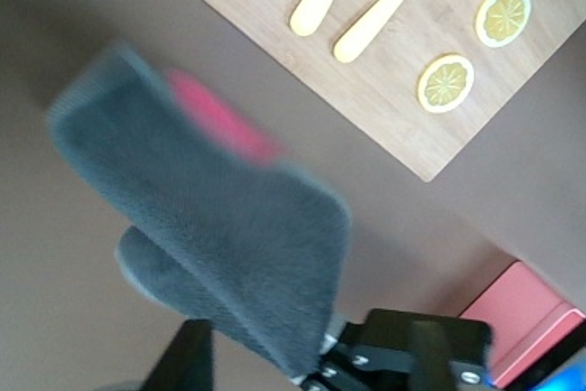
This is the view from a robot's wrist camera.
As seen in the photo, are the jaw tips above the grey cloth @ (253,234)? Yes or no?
No.
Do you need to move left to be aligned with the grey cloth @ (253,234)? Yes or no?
yes
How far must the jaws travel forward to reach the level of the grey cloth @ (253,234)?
The forward offset of the grey cloth @ (253,234) from the gripper's fingertips along the approach axis is 17.8 centimetres.
